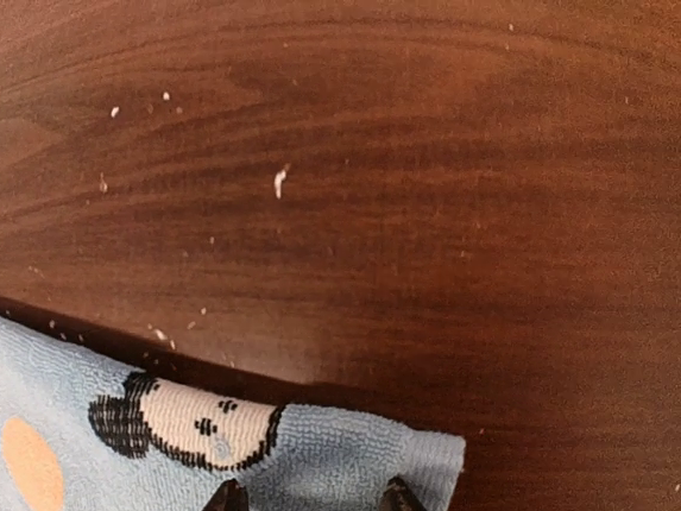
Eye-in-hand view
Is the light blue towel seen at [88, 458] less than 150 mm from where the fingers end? Yes.
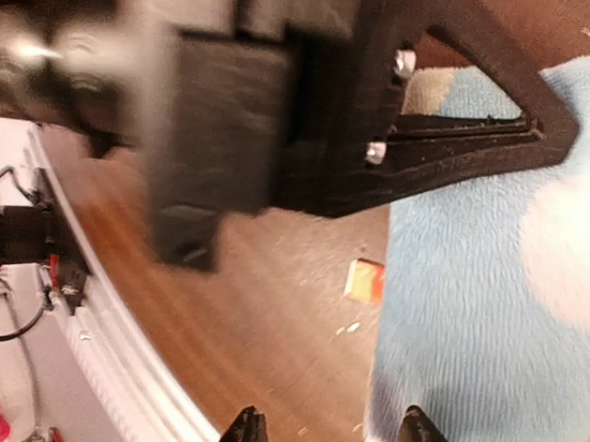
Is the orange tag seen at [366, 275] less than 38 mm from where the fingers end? No.
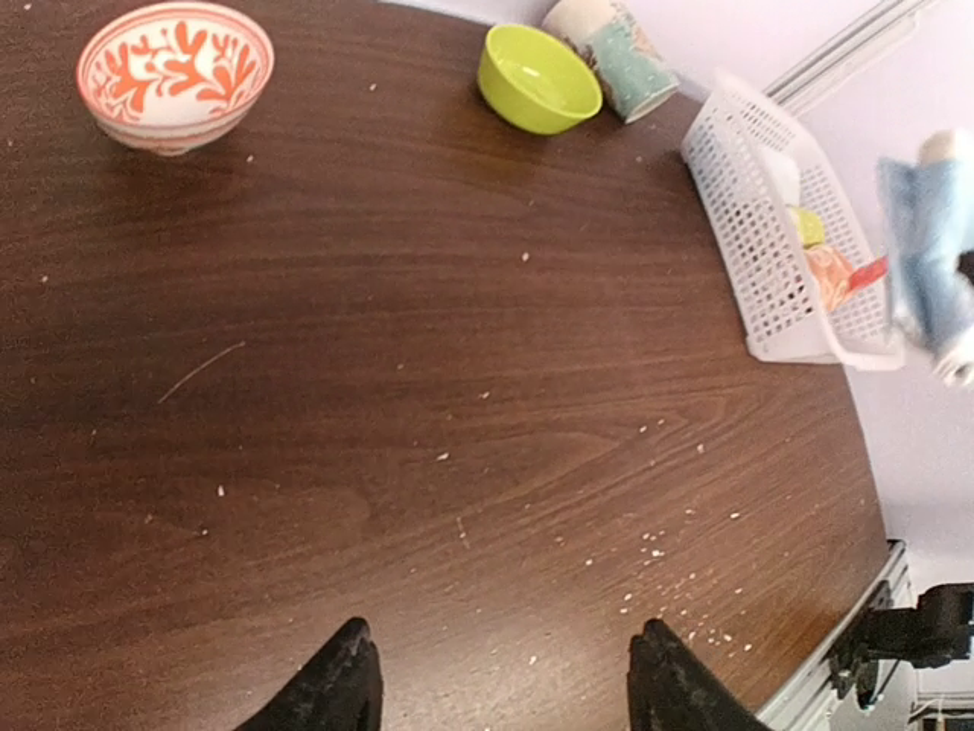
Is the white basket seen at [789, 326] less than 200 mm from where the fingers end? No.
